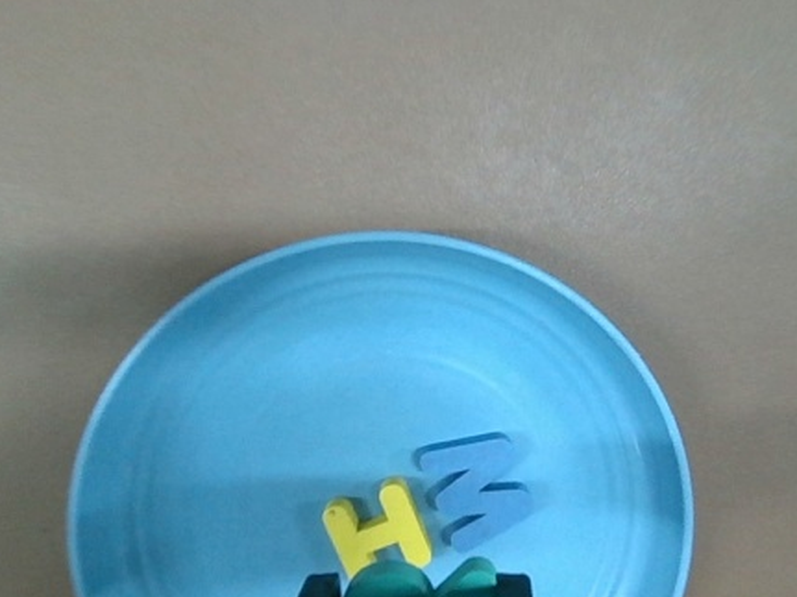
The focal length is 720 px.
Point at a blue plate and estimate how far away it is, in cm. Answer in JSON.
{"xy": [294, 383], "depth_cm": 23.6}
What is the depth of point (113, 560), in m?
0.231
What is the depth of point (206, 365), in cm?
22.8
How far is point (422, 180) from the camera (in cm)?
23.5
